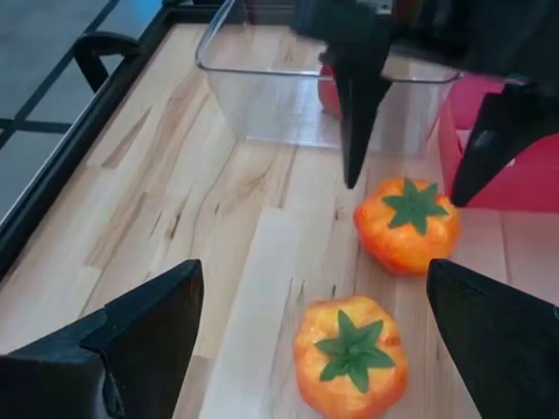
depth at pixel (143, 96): 49 cm
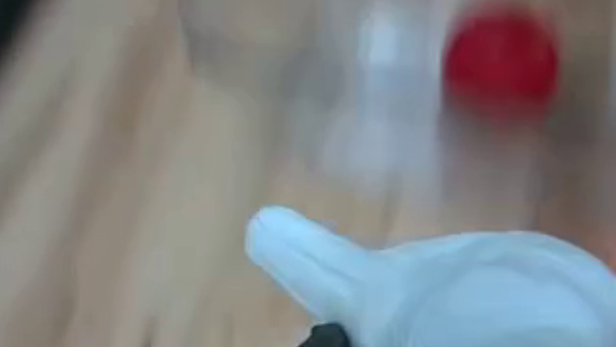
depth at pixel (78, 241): 35 cm
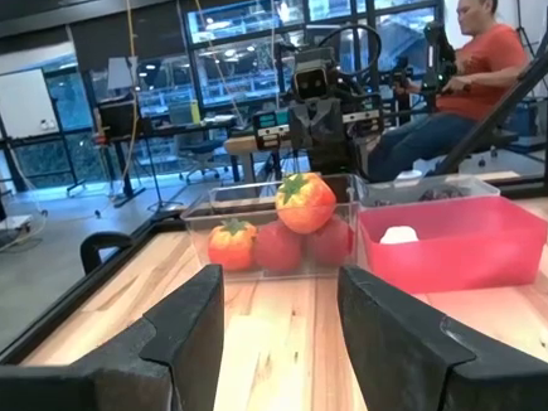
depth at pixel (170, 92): 443 cm
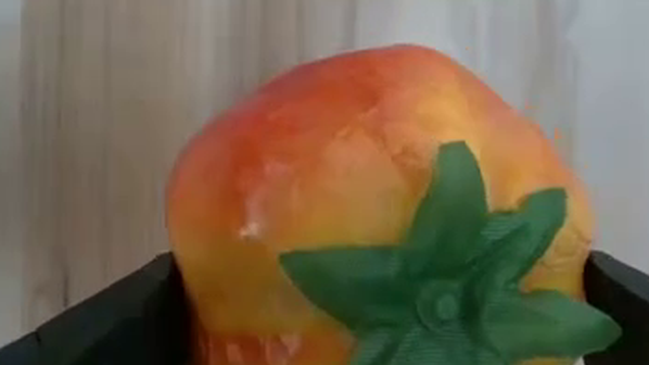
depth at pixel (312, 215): 8 cm
